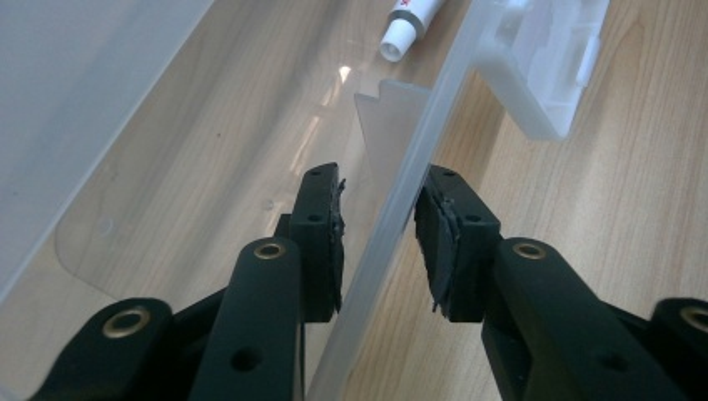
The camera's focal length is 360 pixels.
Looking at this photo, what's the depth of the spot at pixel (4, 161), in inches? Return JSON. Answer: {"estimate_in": 8.1}
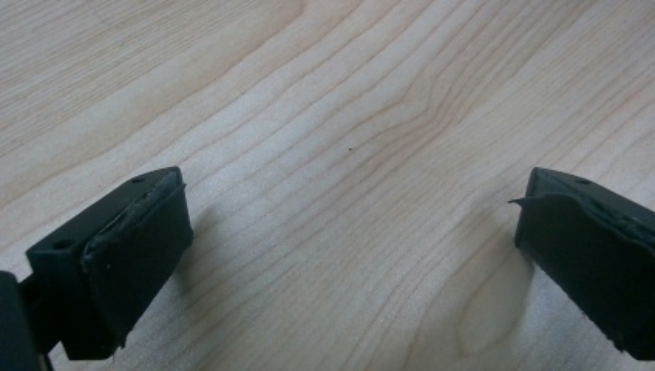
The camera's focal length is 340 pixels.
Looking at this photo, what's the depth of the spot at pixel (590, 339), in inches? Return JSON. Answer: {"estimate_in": 3.4}
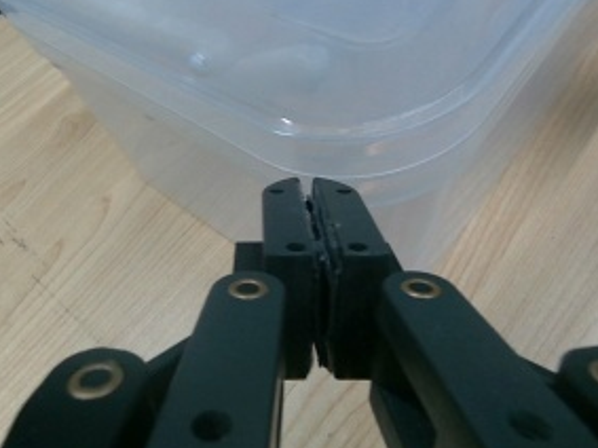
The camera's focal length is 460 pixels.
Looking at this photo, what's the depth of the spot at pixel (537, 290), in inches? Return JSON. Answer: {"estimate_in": 7.3}
